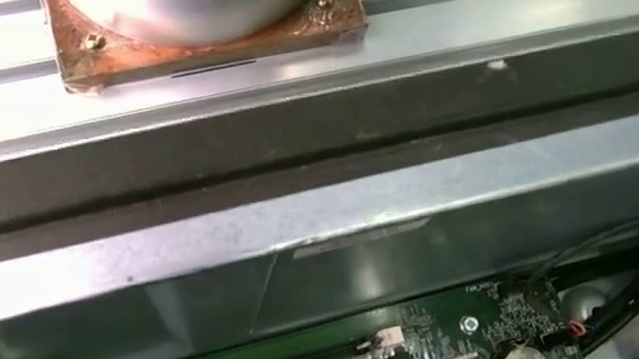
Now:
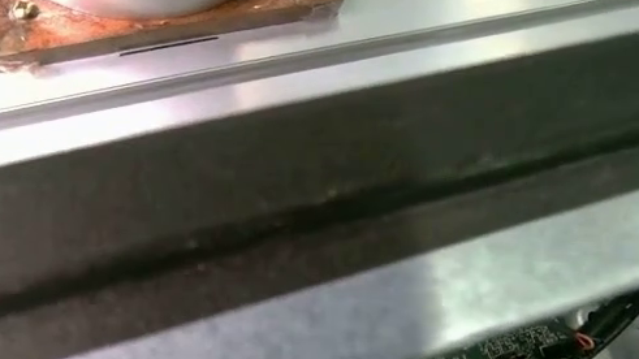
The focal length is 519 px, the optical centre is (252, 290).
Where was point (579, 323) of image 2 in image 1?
[584, 317]
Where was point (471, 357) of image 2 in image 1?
[475, 341]
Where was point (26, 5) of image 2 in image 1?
[96, 38]
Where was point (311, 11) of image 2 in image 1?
[339, 36]
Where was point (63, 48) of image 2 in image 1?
[124, 72]
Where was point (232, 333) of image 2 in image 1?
[218, 221]
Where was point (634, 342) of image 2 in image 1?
out of view
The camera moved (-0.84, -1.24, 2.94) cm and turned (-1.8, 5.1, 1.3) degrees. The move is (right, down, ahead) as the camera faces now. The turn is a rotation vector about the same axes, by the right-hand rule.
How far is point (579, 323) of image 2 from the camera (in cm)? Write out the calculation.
Same point in image 1: (584, 317)
Lens distortion: small
Corrected for the turn = (584, 317) rotated by (1.8, -5.1, -1.3) degrees = (522, 293)
Disparity in x = 522 - 579 = -57 px
Pixels from centre = 522 - 252 = 270 px
Depth = (focal length * move right - pixels from centre * move ahead) / disparity = (519 * (-0.84) - 270 * 2.94) / (-57) = (-435.96 - 793.8) / (-57) = -1229.76 / (-57) = 21.6 cm
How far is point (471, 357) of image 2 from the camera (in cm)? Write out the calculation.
Same point in image 1: (475, 341)
Lens distortion: small
Corrected for the turn = (475, 341) rotated by (1.8, -5.1, -1.3) degrees = (423, 319)
Disparity in x = 423 - 471 = -48 px
Pixels from centre = 423 - 252 = 171 px
Depth = (focal length * move right - pixels from centre * move ahead) / disparity = (519 * (-0.84) - 171 * 2.94) / (-48) = (-435.96 - 502.74) / (-48) = -938.7 / (-48) = 19.6 cm
